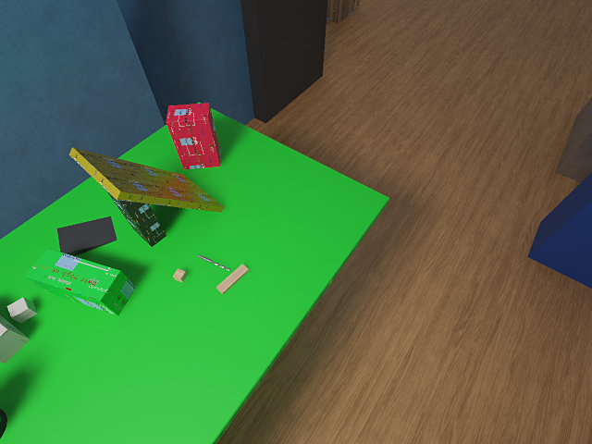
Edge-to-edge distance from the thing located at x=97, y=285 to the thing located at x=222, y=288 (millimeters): 154
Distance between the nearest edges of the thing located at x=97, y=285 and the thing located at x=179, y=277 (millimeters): 73
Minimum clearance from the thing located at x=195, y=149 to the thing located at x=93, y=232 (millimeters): 194
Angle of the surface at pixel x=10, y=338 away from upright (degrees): 0
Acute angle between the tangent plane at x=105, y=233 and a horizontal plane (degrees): 11
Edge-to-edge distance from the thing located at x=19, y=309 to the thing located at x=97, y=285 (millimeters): 29
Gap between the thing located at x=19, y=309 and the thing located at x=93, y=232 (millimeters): 95
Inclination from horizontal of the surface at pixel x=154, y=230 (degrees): 90
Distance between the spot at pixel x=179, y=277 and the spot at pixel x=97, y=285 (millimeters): 135
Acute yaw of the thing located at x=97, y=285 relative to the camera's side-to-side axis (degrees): 17
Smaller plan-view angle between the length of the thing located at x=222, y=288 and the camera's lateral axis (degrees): 48
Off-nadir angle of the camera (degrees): 35
